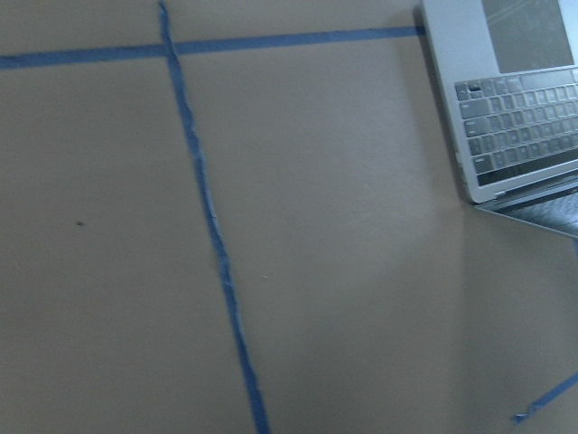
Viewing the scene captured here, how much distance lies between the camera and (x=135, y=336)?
0.283 metres

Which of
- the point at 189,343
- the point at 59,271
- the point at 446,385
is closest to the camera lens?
the point at 59,271

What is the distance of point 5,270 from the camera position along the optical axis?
26.1 centimetres

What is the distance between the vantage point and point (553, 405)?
0.407 meters

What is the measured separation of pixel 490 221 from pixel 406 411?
19.5cm

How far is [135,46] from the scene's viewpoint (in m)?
0.307

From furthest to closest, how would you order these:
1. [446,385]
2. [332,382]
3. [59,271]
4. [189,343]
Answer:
[446,385] > [332,382] > [189,343] > [59,271]

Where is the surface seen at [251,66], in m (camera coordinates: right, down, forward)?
(-0.030, -0.123, 0.338)

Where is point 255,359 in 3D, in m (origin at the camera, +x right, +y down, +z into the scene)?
(-0.025, 0.103, 0.310)

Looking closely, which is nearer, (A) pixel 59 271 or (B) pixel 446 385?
(A) pixel 59 271

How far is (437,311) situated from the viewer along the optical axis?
37.2cm

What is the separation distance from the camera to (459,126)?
1.321 ft

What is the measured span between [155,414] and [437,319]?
0.242 metres

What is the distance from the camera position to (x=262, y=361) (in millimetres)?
311

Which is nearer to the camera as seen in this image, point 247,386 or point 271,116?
point 247,386

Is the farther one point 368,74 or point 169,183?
point 368,74

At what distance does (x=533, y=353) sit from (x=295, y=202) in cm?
28.1

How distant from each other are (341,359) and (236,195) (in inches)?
6.06

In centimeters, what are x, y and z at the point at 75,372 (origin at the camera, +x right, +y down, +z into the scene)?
(-13.7, 9.8, 26.7)

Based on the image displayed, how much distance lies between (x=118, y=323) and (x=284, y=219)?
14.0cm

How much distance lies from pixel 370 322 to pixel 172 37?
0.273m

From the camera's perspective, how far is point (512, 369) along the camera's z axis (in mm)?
394

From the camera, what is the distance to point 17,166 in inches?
10.64
